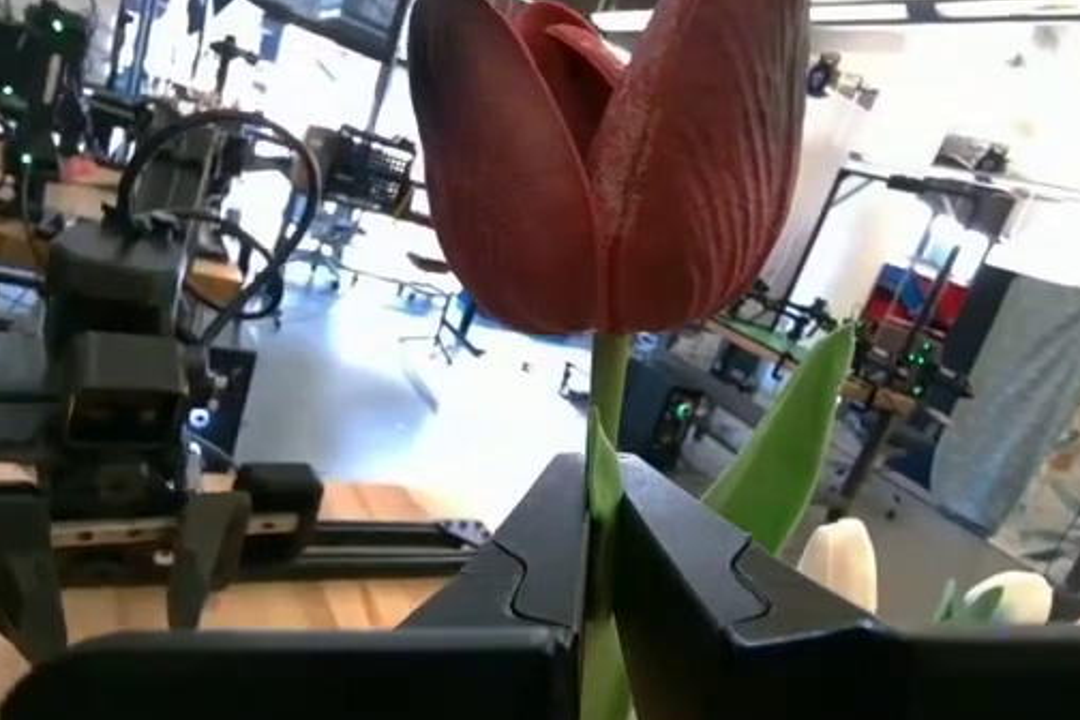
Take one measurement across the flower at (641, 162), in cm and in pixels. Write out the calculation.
Physical size ≈ 4.8 cm
Edges: (425, 162), (796, 162)
Apparent size = 796 − 425 = 371 px
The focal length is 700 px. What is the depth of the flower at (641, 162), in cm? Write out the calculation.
Distance = focal length × physical size ÷ apparent size = 700 × 4.8 ÷ 371 = 9.1 cm
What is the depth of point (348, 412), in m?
3.133
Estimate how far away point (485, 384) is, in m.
4.168
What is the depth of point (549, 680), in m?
0.035
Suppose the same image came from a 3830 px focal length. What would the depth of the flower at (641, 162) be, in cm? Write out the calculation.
Distance = focal length × physical size ÷ apparent size = 3830 × 4.8 ÷ 371 = 49.6 cm
